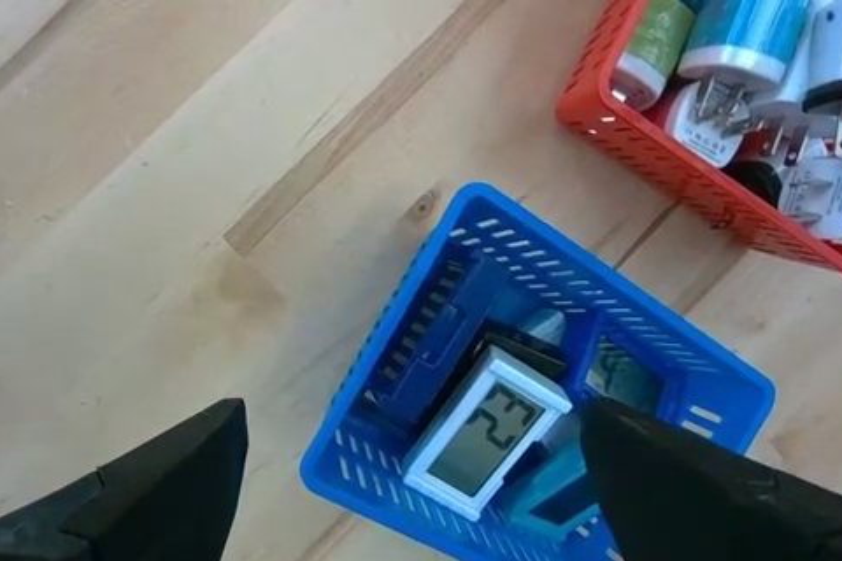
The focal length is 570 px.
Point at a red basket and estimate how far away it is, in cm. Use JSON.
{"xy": [593, 113], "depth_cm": 20.7}
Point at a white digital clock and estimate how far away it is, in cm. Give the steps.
Location: (507, 404)
Opposite edges: (437, 498), (533, 371)
Apparent size = √((533 − 437)² + (498 − 371)²) = 159 px
Actual size ≈ 6.3 cm
Distance from the camera = focal length × actual size / apparent size = 570 × 6.3 / 159 = 22.6 cm
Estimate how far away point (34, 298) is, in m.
0.211
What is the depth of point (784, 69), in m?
0.202
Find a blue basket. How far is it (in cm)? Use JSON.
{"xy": [718, 395], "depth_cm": 22.9}
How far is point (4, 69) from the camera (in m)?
0.198
